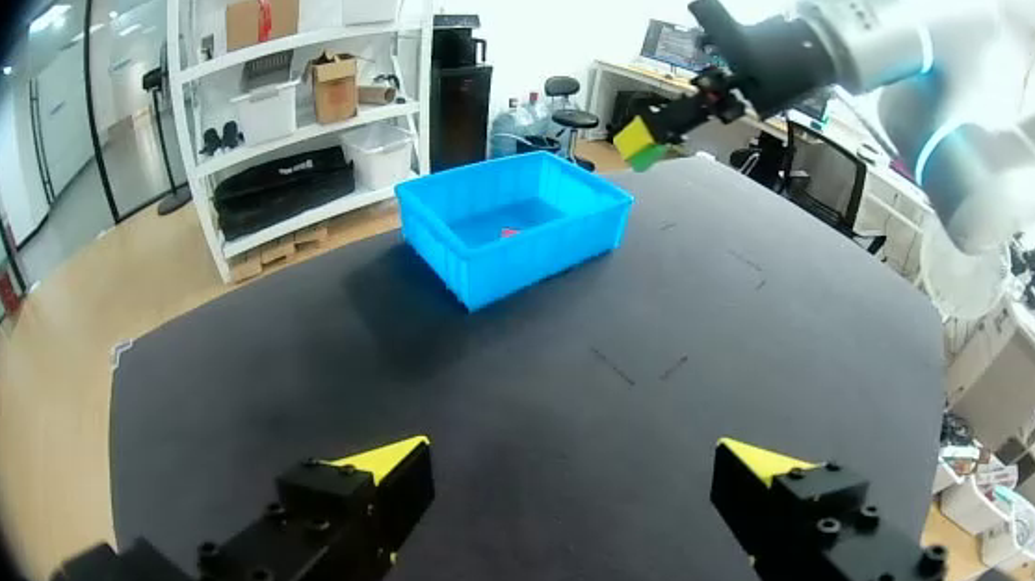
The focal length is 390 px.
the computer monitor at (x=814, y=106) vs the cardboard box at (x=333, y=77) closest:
cardboard box
